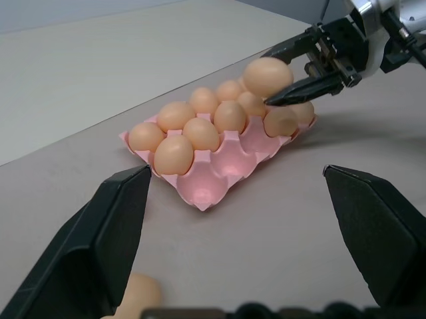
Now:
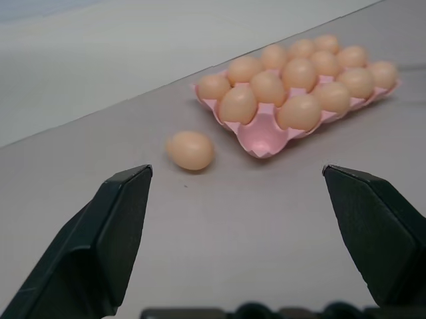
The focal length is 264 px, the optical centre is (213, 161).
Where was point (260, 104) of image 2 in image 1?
[196, 152]
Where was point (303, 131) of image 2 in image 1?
[241, 176]
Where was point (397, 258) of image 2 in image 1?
on the gripper
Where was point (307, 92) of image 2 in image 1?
[239, 134]
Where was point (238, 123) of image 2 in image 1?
[176, 175]
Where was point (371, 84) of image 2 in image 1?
[296, 122]
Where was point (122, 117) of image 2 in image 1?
[41, 179]
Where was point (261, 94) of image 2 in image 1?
[197, 141]
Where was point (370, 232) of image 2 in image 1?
on the gripper
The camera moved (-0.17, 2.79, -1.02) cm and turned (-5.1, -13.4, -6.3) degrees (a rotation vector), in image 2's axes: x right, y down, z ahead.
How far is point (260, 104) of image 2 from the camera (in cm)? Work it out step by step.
Same point in image 1: (196, 152)
Lens distortion: small
With the camera's turn undone = (196, 152) rotated by (5.1, 13.4, 6.3) degrees = (261, 130)
Parallax in y = 130 - 104 = 26 px
Pixels from centre = 130 - 161 = -31 px
Depth = (focal length * move down - pixels from centre * move ahead) / parallax = (264 * 2.79 - (-31) * (-1.02)) / 26 = (736.56 - 31.62) / 26 = 704.94 / 26 = 27.1 cm
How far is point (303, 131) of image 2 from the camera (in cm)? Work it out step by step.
Same point in image 1: (241, 176)
Lens distortion: small
With the camera's turn undone = (241, 176) rotated by (5.1, 13.4, 6.3) degrees = (305, 159)
Parallax in y = 159 - 131 = 28 px
Pixels from centre = 159 - 161 = -2 px
Depth = (focal length * move down - pixels from centre * move ahead) / parallax = (264 * 2.79 - (-2) * (-1.02)) / 28 = (736.56 - 2.04) / 28 = 734.52 / 28 = 26.2 cm
